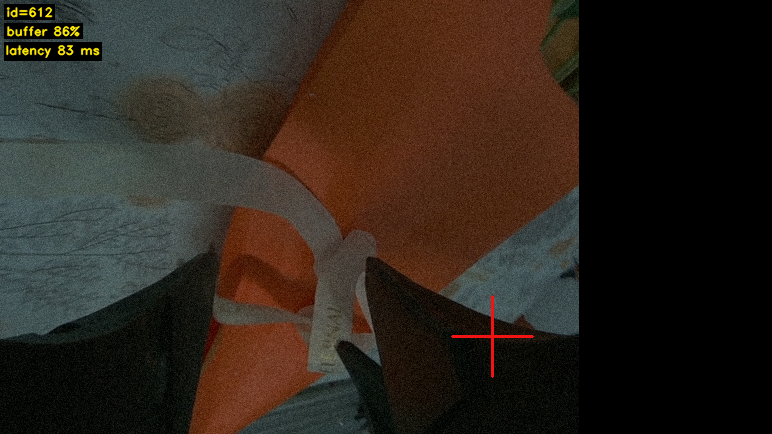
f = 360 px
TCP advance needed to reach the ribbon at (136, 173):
3.7 centimeters
